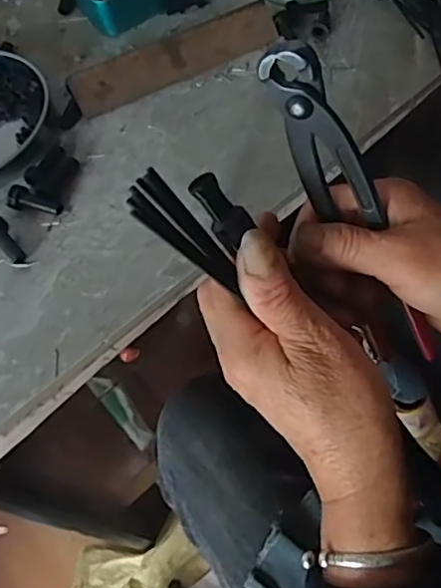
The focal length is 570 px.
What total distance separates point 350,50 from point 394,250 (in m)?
0.291

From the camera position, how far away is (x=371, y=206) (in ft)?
0.890

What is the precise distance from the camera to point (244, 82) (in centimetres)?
47.4

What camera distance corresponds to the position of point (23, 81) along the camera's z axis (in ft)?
1.599

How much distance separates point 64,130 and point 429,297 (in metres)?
0.339

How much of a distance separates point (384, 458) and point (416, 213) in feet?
0.376

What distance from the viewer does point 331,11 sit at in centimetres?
49.6

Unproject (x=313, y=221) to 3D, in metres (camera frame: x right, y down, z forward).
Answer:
(0.049, -0.039, 0.286)

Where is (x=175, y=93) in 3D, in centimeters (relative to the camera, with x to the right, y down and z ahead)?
(-3.6, -17.4, 47.9)

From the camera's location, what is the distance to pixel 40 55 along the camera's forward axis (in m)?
0.529

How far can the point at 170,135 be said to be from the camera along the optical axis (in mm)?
457

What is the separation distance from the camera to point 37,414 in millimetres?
387

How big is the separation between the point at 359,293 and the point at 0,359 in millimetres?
237

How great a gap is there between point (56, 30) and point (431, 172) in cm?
78.7

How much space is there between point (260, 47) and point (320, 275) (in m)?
0.291

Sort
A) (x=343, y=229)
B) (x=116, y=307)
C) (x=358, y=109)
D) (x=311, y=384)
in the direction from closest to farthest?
(x=311, y=384), (x=343, y=229), (x=116, y=307), (x=358, y=109)

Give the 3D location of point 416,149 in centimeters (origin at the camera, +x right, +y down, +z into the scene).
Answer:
(38.2, -28.3, 104.7)

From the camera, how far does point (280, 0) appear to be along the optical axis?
51.1cm

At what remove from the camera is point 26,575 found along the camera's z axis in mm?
1082

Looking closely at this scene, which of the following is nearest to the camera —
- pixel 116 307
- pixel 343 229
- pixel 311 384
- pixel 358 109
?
pixel 311 384

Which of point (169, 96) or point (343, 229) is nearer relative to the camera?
point (343, 229)

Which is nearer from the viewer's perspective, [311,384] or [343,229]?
[311,384]
